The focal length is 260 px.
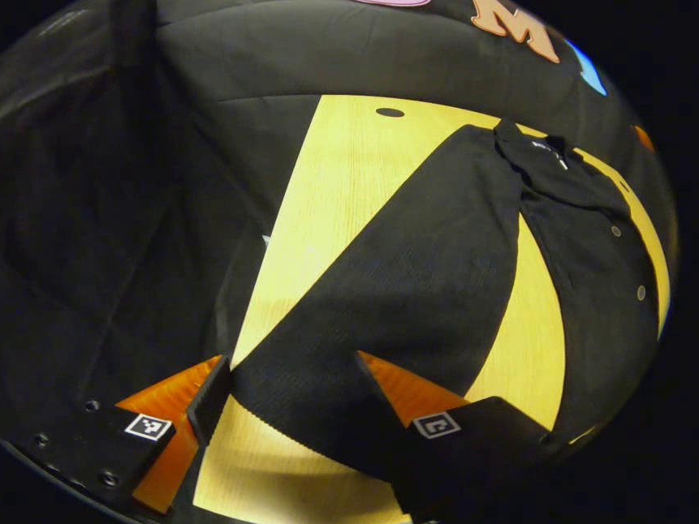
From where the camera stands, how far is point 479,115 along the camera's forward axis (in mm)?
462

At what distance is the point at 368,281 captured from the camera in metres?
0.18

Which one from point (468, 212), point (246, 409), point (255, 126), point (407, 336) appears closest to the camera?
point (246, 409)

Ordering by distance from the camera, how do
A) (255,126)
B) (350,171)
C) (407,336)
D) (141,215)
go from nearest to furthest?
1. (407,336)
2. (350,171)
3. (141,215)
4. (255,126)

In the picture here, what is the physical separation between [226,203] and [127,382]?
0.61 metres

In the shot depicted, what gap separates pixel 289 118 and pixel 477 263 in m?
0.60

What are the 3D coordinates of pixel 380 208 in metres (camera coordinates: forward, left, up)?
(0.225, -0.029, 0.053)

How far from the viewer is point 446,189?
24.3 centimetres

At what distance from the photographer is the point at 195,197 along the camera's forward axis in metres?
0.57

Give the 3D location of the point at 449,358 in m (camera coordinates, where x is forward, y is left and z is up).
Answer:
(0.145, -0.067, -0.068)

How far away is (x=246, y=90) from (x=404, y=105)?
0.39 meters

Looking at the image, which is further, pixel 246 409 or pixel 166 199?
pixel 166 199

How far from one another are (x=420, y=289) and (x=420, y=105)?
0.50m

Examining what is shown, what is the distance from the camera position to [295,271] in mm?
183

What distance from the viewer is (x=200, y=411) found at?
0.07 m

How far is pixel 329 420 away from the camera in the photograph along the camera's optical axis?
0.375ft

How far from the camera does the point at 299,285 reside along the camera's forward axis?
17.5cm

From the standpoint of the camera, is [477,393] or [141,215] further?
[141,215]

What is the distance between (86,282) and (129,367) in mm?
191

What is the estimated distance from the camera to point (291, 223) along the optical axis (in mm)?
212

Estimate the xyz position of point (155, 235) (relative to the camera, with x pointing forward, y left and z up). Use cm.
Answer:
(40.1, 37.9, 5.9)

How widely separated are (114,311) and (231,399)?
0.35 m
